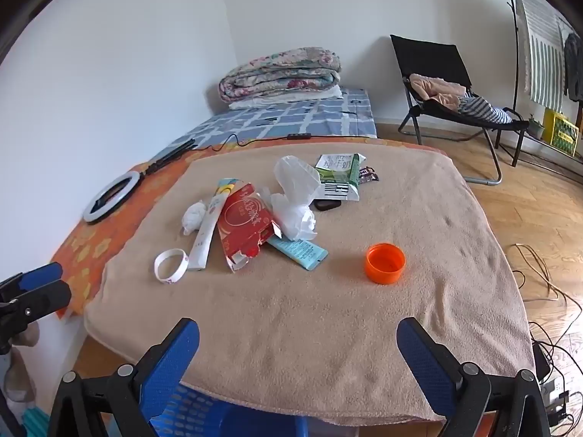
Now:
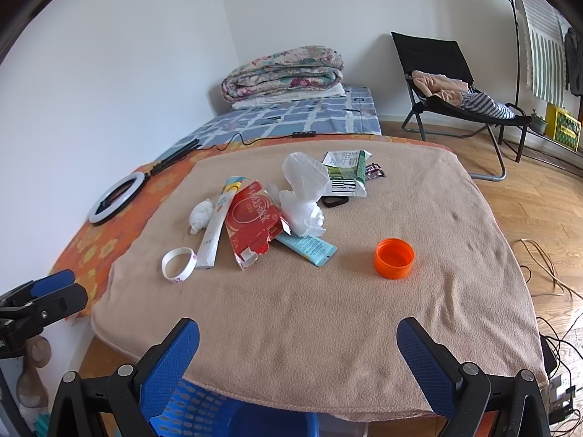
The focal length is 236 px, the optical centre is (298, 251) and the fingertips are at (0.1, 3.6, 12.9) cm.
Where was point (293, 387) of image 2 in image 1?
[281, 390]
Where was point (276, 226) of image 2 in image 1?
[267, 229]
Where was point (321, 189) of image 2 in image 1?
[312, 193]
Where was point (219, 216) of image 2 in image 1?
[211, 218]
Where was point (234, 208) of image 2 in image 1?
[226, 210]
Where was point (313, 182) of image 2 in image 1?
[304, 186]
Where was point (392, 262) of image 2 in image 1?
[382, 267]
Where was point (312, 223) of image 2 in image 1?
[303, 226]
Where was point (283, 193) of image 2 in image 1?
[274, 196]
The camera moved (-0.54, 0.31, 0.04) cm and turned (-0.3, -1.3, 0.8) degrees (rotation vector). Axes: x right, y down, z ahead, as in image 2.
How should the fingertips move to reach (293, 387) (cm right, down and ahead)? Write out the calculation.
Same point in image 1: (281, 390)
Lens distortion: too large to triangulate
Estimated depth: about 19.4 cm
Right of the camera: about -0.4 cm
Down from the camera: about 12.7 cm
Offset = (right, down, depth) - fingertips = (-0.4, 12.7, 19.4) - (0.1, 3.6, 12.9) = (-0.5, 9.1, 6.5) cm
Would the fingertips close on that exact spot? no
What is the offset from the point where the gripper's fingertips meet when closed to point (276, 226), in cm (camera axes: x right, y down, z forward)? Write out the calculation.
Same point in image 1: (267, 229)
Lens distortion: small
Corrected for the turn = (267, 229) rotated by (0.3, 1.3, -0.8) degrees = (272, 228)
Parallax in x = 272 - 276 = -4 px, too small to triangulate
Estimated depth: about 29.4 cm
Right of the camera = (x - centre x) * depth / focal length = (276 - 298) * 29.4 / 236 = -2.7 cm
Down from the camera = (y - centre y) * depth / focal length = (226 - 251) * 29.4 / 236 = -3.1 cm
Offset = (right, down, depth) - fingertips = (-2.7, -3.1, 29.4) - (0.1, 3.6, 12.9) = (-2.8, -6.7, 16.5) cm
Would the fingertips close on that exact spot? no
